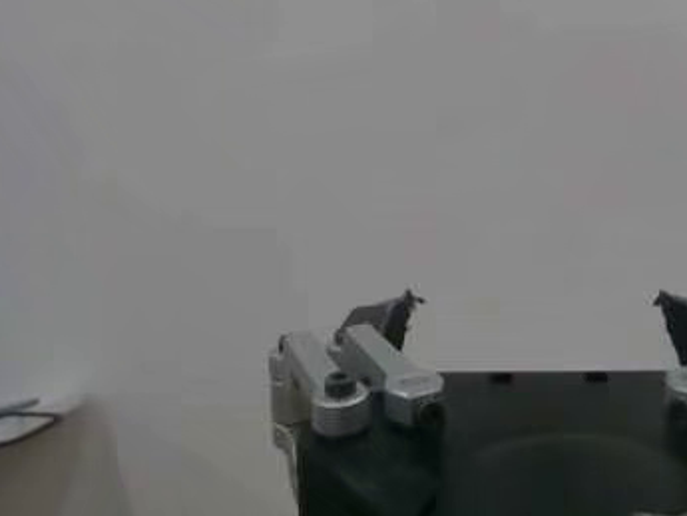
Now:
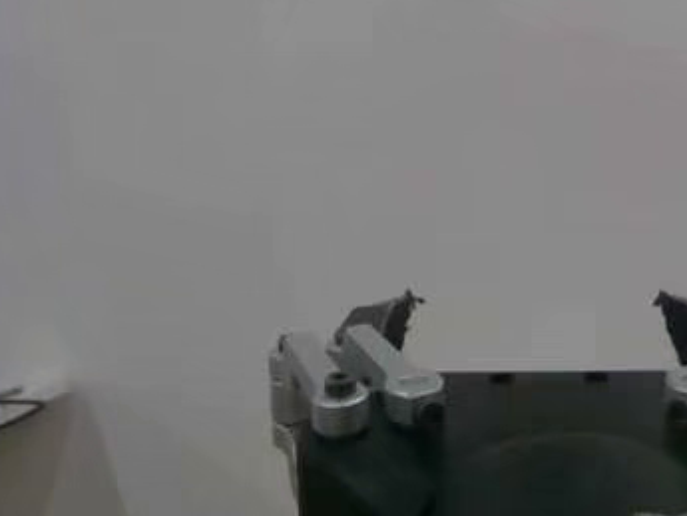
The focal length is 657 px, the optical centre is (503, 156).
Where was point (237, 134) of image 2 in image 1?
[251, 151]
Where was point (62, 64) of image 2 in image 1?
[80, 81]
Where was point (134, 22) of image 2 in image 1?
[151, 40]
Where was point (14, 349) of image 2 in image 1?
[29, 362]
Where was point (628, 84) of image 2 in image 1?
[639, 104]
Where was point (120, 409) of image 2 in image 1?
[132, 423]
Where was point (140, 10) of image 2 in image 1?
[157, 29]
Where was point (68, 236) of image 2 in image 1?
[84, 250]
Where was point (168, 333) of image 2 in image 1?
[181, 348]
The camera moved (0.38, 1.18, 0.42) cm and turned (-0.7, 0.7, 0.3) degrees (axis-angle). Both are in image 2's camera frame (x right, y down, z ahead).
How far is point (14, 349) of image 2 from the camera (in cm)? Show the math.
Match in image 1: (29, 362)
Lens distortion: small
With the camera's turn undone = (29, 362) rotated by (0.7, -0.7, -0.3) degrees = (20, 358)
Disparity in y = 358 - 349 = 9 px, too small to triangulate
Depth ≈ 72.8 cm
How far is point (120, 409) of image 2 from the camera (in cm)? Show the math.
Match in image 1: (132, 423)
Lens distortion: small
With the camera's turn undone = (132, 423) rotated by (0.7, -0.7, -0.3) degrees = (125, 417)
Disparity in y = 417 - 409 = 8 px, too small to triangulate
Depth ≈ 72.4 cm
